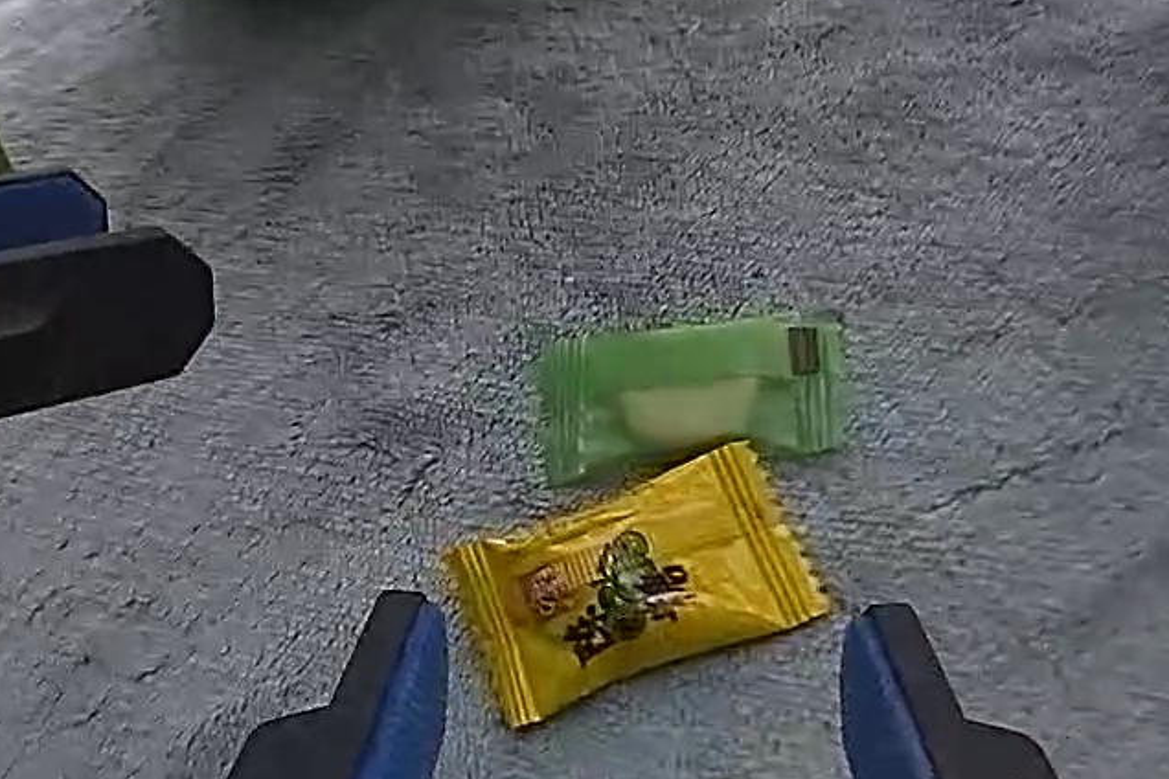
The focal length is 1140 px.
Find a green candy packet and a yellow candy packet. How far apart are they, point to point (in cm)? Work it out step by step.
Green candy packet: pixel (692, 395), depth ≈ 16.9 cm
Yellow candy packet: pixel (636, 588), depth ≈ 14.9 cm
Gap in the image plane ≈ 2.6 cm
Depth gap = 16.9 - 14.9 = 2.0 cm
Straight-line distance = √(gap in the image plane² + depth gap²) = √(2.6² + 2.0²) = 3.3 cm
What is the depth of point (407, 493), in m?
0.177
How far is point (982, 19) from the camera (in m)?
0.201
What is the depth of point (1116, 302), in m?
0.162
